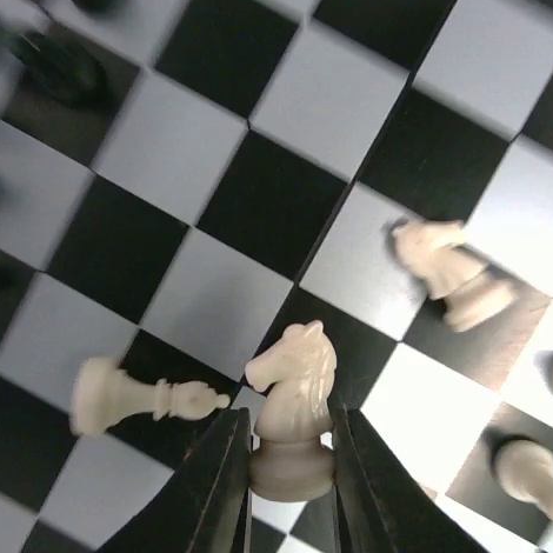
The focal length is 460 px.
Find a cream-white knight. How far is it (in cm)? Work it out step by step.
Pixel: (454, 275)
Edge pixels: (417, 221), (489, 317)
Size in the image = √((489 − 417)² + (317 − 221)²) = 120 px
Actual size ≈ 3.0 cm
Depth = focal length × actual size ÷ size in the image = 460 × 3.0 ÷ 120 = 11.5 cm
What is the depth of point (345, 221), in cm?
12.5
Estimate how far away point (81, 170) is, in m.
0.126
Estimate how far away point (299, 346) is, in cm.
9.8
